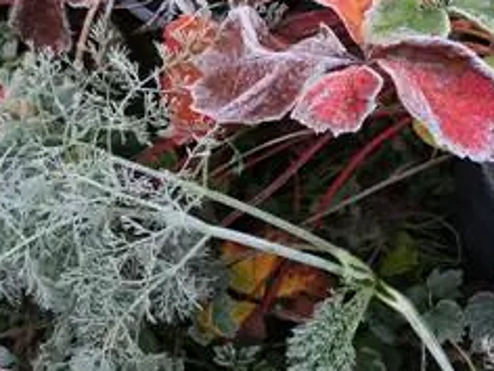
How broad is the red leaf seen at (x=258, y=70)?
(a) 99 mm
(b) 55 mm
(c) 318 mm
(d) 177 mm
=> (b)
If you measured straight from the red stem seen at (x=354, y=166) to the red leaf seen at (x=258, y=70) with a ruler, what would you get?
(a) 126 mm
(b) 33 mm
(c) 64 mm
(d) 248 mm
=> (a)
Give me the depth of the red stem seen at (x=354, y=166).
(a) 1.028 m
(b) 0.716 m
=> (a)
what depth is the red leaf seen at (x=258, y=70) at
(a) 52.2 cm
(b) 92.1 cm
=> (b)
